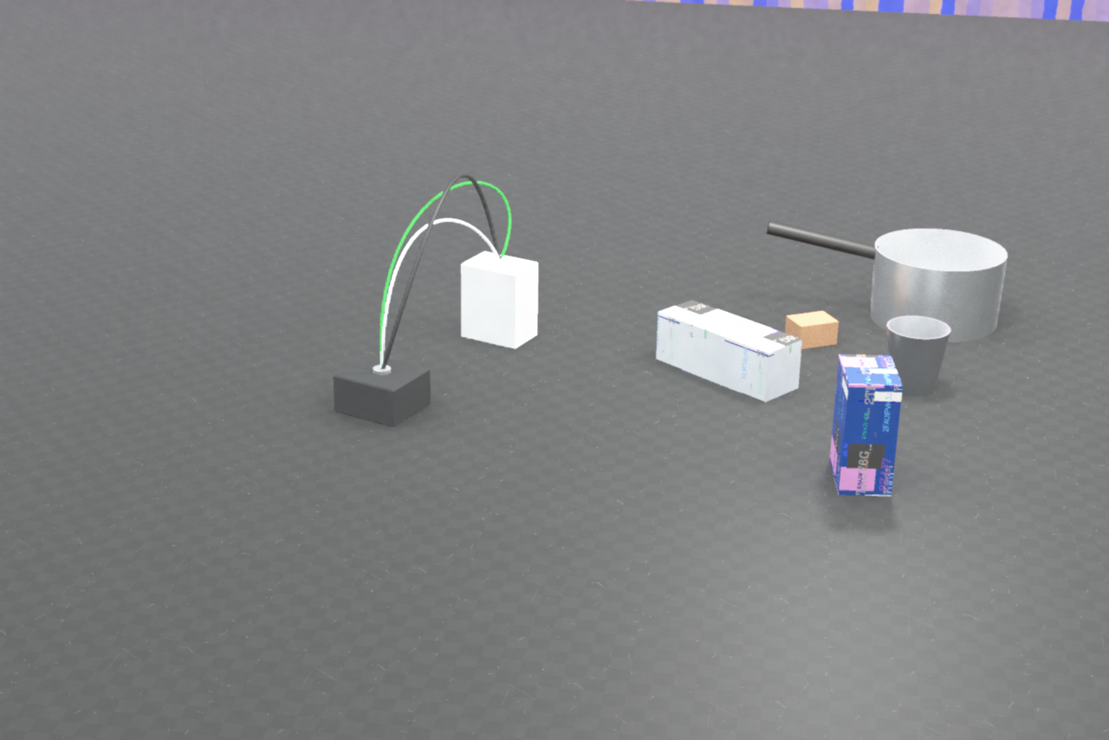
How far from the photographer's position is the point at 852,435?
2.114 m

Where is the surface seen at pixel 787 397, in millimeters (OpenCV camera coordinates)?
(326, 38, 2419)

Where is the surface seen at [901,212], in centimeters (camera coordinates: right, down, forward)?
(64.2, -29.1, 320.4)

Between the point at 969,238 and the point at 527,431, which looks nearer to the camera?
the point at 527,431

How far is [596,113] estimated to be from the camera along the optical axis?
12.564ft

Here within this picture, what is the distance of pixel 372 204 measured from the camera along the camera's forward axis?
319.8 cm

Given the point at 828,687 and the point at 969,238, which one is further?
the point at 969,238

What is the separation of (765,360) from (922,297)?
0.354 meters

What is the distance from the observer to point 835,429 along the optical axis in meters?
2.186

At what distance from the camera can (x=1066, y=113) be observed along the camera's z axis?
389.2 centimetres

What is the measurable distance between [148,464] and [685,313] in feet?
2.604

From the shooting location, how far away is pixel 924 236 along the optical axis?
2.755 metres

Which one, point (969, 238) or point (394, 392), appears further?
point (969, 238)

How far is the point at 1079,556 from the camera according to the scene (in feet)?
6.602

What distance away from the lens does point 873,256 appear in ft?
8.755

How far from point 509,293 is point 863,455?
640mm

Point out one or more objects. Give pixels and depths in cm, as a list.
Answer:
- box (729,350): 242.4 cm
- cup (917,352): 239.2 cm

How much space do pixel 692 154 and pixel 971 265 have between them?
92.1 centimetres
